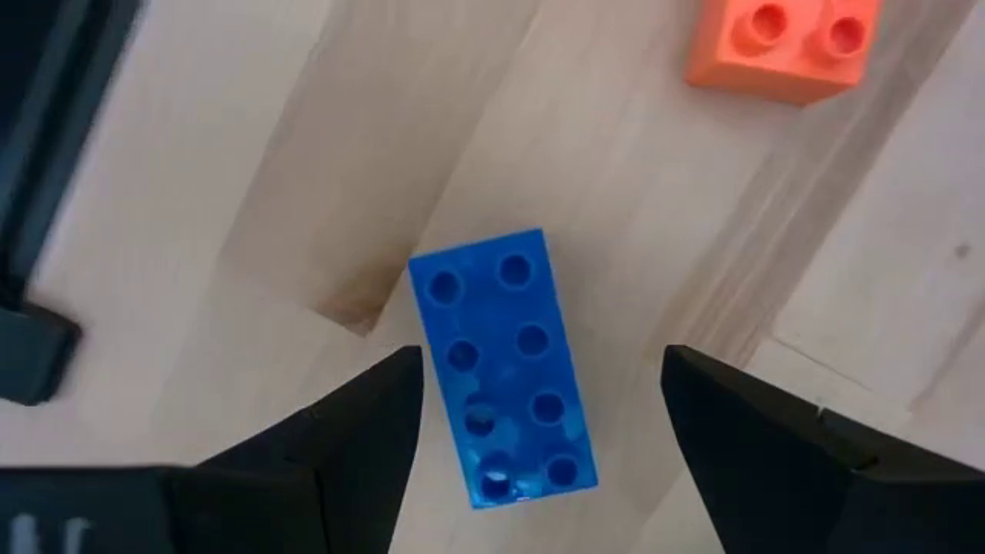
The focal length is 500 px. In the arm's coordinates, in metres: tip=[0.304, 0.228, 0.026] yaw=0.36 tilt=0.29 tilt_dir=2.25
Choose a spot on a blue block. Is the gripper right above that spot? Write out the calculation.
Blue block: pixel (484, 282)
Going straight down, the gripper lands at: (544, 358)
Gap right in the picture ≈ -0.014 m
Gap up in the picture ≈ 0.017 m
Picture right, in the arm's axes = (cos(yaw), sin(yaw)) = (cos(0.36), sin(0.36)) = (0.936, 0.352)
Picture up, in the arm's axes = (-sin(yaw), cos(yaw)) = (-0.352, 0.936)
Move = gap right × picture right + gap up × picture up = -0.014 × (0.936, 0.352) + 0.017 × (-0.352, 0.936) = (-0.019, 0.011) m
Goal = tip + move = (0.304, 0.228) + (-0.019, 0.011) = (0.285, 0.239) m
Distance to move = √((-0.019)² + 0.011²) = 0.022 m
Lined up (within 0.02 m)? 0.022 ≥ 0.02, so no
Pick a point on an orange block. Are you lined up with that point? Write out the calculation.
Orange block: pixel (781, 48)
Going straight down, the gripper lands at: (544, 358)
Gap right in the picture ≈ 0.052 m
Gap up in the picture ≈ 0.070 m
Picture right, in the arm's axes = (cos(yaw), sin(yaw)) = (cos(0.36), sin(0.36)) = (0.936, 0.352)
Picture up, in the arm's axes = (-sin(yaw), cos(yaw)) = (-0.352, 0.936)
Move = gap right × picture right + gap up × picture up = 0.052 × (0.936, 0.352) + 0.070 × (-0.352, 0.936) = (0.024, 0.084) m
Goal = tip + move = (0.304, 0.228) + (0.024, 0.084) = (0.328, 0.312) m
Distance to move = √(0.024² + 0.084²) = 0.087 m
Lined up (within 0.02 m)? 0.087 ≥ 0.02, so no
